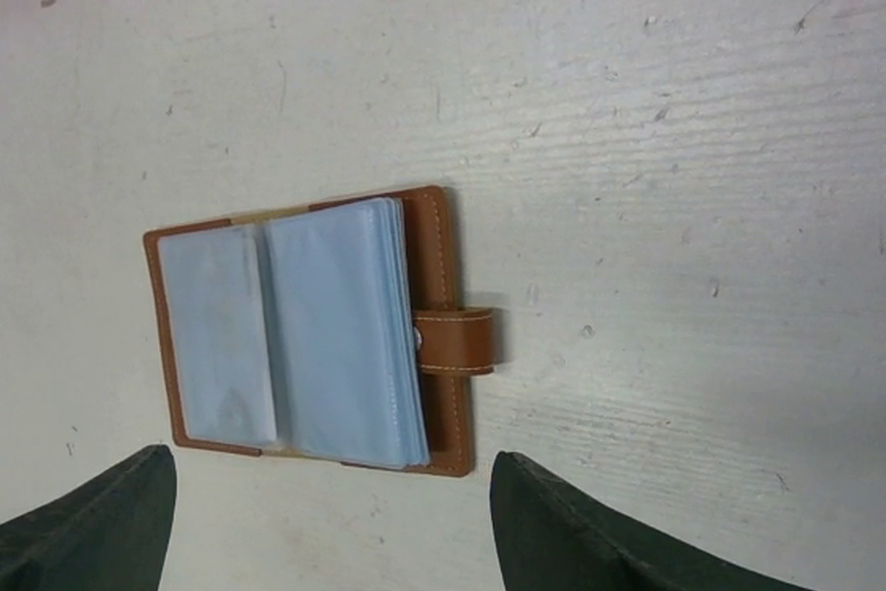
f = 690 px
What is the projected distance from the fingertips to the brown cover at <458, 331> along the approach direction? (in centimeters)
7.6 cm or so.
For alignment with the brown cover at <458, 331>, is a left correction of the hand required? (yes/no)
no
